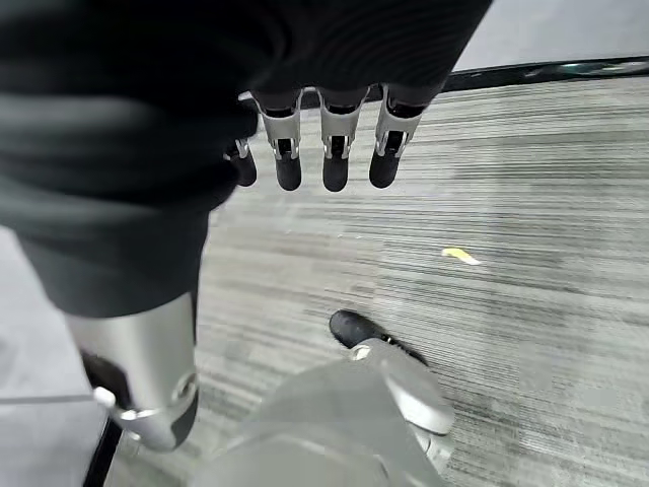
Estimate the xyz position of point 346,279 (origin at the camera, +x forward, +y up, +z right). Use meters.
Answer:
(0.702, -0.051, 0.082)

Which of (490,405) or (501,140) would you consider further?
(501,140)

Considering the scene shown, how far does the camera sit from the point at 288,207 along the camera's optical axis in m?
0.823

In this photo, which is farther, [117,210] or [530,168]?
[530,168]

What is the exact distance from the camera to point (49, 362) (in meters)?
0.633

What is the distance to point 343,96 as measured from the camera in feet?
0.404

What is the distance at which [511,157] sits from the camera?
0.648 meters

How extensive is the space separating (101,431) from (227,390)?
0.317 m

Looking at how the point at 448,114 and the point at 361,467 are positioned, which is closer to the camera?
the point at 361,467

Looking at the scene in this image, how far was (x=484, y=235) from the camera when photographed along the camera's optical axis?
623 millimetres

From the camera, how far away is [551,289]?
557mm

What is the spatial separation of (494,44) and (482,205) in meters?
0.314

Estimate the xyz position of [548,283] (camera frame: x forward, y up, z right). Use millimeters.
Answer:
(561, -48, 419)

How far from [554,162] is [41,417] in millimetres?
1120

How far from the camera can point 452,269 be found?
24.64 inches

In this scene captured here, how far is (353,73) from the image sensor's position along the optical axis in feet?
0.244

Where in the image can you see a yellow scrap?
(461, 256)

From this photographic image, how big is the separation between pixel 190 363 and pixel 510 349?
61.7 cm
